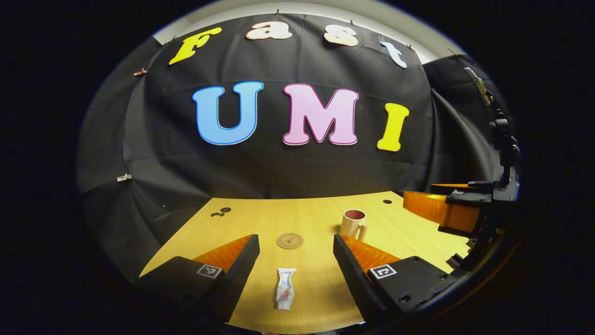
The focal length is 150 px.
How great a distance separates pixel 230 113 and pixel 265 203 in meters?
0.505

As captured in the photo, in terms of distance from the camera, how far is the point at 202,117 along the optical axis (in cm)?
52.1

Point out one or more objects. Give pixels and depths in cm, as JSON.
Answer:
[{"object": "cup", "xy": [353, 224], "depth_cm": 40.3}, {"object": "desk", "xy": [409, 237], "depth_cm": 37.6}]

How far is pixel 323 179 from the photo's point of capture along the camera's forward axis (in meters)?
0.749

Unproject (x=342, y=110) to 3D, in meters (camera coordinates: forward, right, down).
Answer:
(0.613, 0.211, -0.321)

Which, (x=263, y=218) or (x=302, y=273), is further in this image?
(x=263, y=218)

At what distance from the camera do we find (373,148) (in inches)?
27.82

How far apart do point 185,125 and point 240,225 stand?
56.5cm

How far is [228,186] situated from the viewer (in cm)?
70.8

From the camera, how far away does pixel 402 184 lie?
0.809 metres

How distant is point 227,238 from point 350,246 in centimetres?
45.1

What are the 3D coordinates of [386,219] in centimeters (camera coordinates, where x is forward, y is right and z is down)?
(52.5, 38.6, 23.7)

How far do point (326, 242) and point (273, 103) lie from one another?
631mm

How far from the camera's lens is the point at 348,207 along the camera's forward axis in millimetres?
665

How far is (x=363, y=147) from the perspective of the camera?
2.299ft

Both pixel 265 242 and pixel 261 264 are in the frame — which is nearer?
pixel 261 264

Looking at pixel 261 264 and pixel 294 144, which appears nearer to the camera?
pixel 261 264

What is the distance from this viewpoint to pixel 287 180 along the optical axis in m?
0.733
